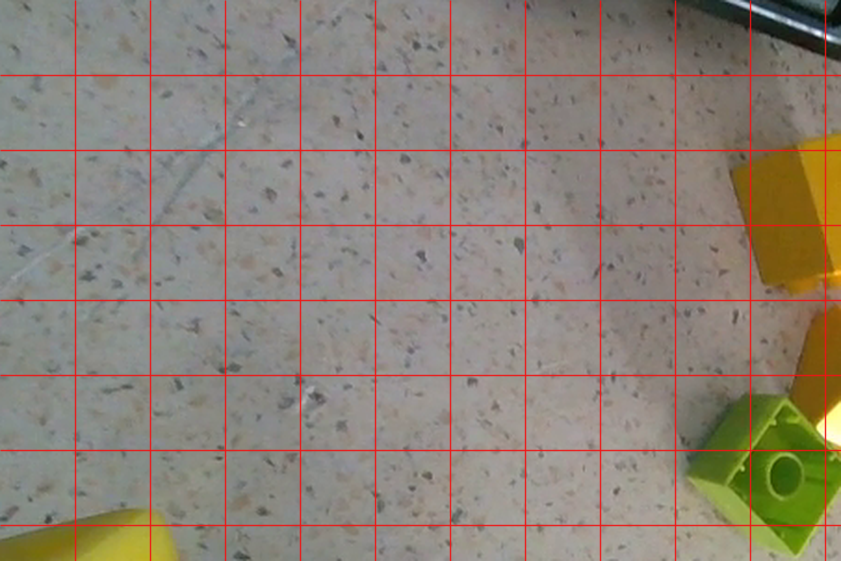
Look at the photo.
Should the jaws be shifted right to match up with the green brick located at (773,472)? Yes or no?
yes
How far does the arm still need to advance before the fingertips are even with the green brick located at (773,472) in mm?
91 millimetres
